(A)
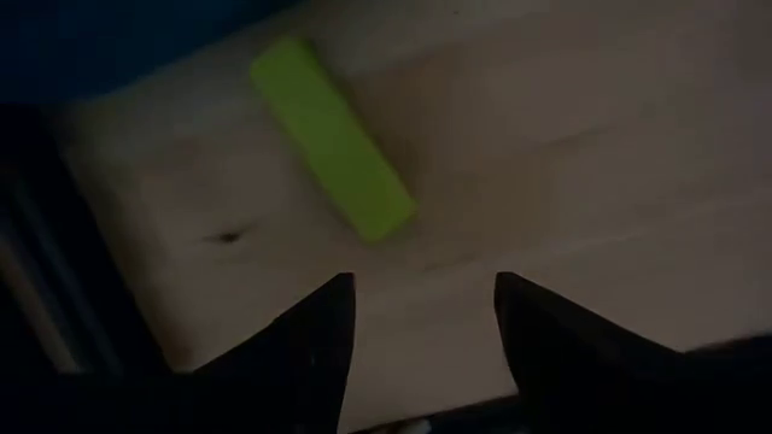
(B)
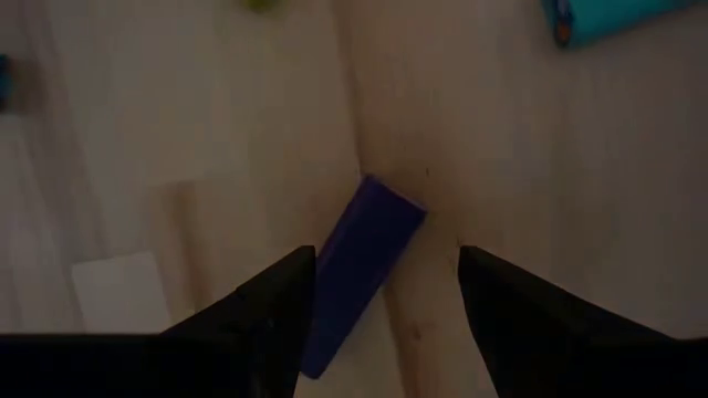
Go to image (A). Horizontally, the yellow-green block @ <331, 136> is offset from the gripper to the left.
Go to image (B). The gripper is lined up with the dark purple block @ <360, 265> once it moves 0.009 m left and 0.011 m down.
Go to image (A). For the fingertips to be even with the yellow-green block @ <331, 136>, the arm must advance 0.058 m.
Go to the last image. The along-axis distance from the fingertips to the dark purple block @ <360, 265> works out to 0.019 m.
